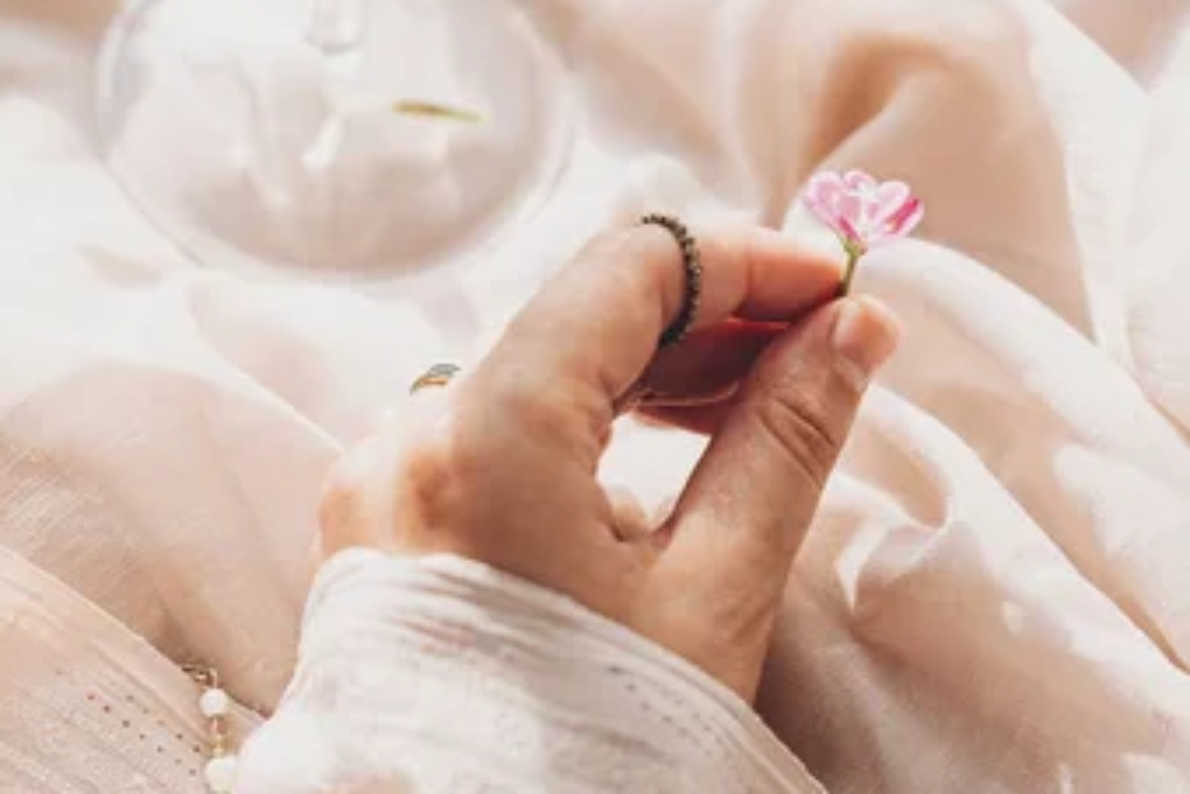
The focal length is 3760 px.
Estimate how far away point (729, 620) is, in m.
0.57
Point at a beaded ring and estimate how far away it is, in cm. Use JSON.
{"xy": [687, 278], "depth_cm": 57.4}
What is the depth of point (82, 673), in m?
0.59
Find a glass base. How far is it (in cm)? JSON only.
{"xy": [327, 117], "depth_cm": 69.9}
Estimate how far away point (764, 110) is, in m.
0.68
